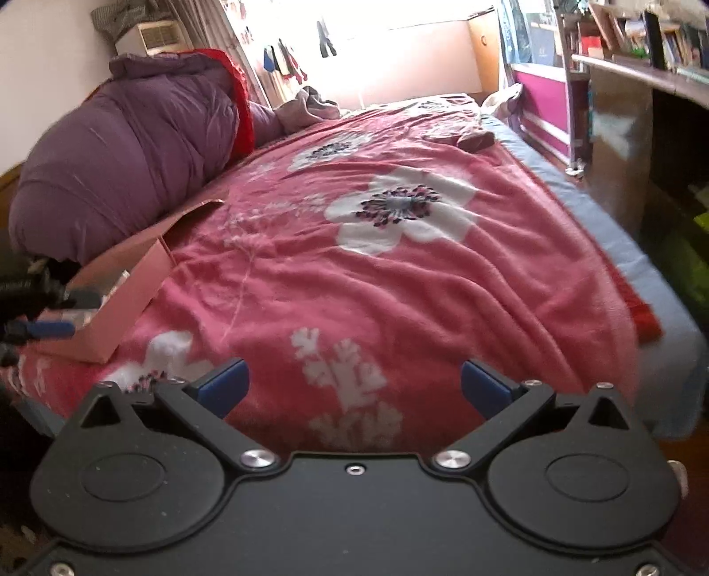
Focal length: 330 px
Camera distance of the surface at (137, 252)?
523 mm
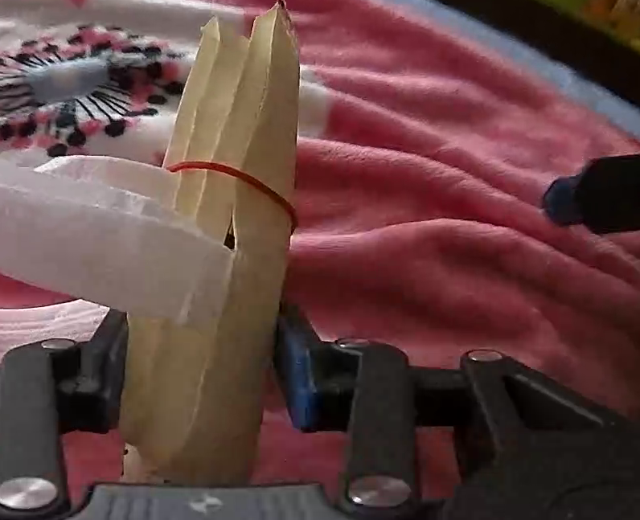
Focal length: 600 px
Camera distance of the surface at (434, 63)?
310 mm
